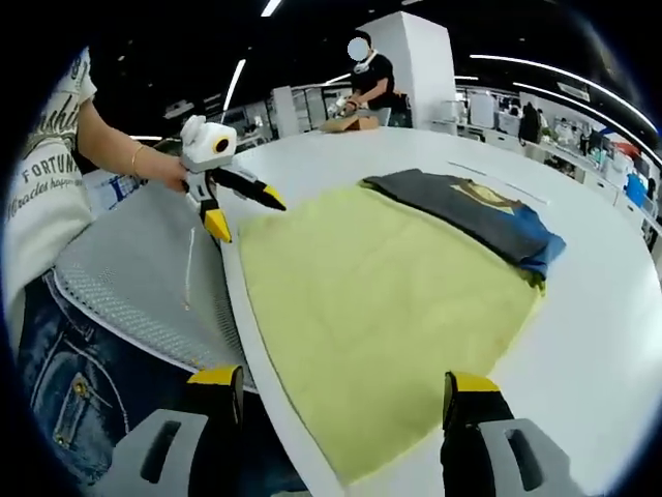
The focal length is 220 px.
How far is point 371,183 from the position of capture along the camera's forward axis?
14.89 inches

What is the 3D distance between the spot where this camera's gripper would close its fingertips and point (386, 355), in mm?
29

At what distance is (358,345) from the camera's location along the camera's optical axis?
15.7 centimetres

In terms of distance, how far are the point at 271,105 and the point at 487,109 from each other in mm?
4934

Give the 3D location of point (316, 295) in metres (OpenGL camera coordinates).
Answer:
(-0.023, -0.024, -0.201)

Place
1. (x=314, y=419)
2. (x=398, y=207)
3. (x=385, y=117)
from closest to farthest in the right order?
(x=314, y=419)
(x=398, y=207)
(x=385, y=117)

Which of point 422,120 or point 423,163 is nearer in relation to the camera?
point 423,163

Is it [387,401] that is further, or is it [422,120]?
[422,120]

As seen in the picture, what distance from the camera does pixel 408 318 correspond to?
0.550 feet

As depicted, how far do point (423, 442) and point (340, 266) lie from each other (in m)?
0.177

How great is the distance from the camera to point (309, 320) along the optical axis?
0.591 feet

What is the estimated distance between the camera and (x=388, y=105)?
1.267 m

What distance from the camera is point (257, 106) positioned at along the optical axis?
13.266 feet

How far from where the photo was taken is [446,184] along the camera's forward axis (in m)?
0.357

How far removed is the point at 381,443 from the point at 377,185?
14.70 inches

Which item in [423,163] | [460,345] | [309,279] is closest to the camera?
[460,345]

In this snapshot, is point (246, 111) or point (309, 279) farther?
point (246, 111)

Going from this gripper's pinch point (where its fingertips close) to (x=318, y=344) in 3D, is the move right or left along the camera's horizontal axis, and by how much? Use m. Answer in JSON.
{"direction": "left", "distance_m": 0.029}

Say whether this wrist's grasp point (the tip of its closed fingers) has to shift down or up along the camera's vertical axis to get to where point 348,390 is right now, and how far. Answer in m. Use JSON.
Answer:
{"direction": "down", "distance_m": 0.026}

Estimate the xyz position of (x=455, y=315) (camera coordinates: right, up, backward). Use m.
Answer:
(0.095, -0.038, -0.161)

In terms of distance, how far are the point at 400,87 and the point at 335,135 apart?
1.879 m

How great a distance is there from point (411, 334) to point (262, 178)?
58.4 cm

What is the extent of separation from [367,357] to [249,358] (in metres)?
0.097

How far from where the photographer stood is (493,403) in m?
0.061

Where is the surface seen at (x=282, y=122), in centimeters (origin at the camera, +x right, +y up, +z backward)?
(-143.3, 363.8, -442.0)

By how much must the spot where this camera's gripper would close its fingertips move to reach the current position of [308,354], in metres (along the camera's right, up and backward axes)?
(-0.035, -0.009, -0.028)

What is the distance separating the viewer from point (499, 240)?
8.47 inches
